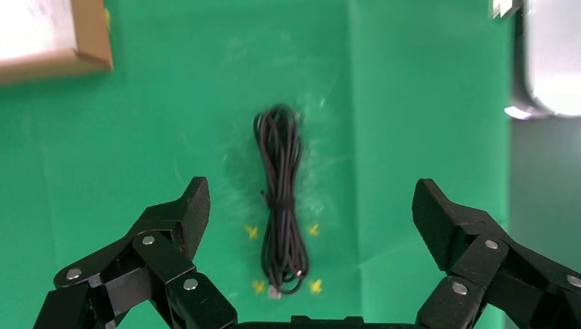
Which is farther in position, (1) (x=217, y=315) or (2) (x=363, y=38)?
(2) (x=363, y=38)

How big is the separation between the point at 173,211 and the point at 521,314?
0.406 ft

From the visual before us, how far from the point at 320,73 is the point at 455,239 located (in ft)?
0.740

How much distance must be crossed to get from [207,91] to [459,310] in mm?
292

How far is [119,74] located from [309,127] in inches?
7.74

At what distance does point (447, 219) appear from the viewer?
12.3 centimetres

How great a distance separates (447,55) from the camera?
0.985 feet

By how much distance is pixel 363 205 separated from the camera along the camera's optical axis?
1.059 feet

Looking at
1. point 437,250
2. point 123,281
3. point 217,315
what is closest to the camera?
point 217,315

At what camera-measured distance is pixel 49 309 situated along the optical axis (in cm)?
8.0

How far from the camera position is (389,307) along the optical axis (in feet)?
1.100

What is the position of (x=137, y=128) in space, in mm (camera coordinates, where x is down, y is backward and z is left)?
(-36, -327, 154)

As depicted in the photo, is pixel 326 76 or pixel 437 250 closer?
pixel 437 250

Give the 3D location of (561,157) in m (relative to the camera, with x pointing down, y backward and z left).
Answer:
(-0.007, -0.320, -0.273)

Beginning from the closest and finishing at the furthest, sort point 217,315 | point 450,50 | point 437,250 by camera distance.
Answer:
point 217,315
point 437,250
point 450,50

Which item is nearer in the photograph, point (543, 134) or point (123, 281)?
point (123, 281)

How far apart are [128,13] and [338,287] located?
0.346 metres

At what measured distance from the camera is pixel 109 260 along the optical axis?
9.9 cm

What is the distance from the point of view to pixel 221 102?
319 mm

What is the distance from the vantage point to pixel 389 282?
33.2 centimetres

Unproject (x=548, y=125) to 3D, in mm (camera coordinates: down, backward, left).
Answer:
(-39, -319, -259)

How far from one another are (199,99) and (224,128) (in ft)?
0.124

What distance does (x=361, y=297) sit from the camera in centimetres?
33.6
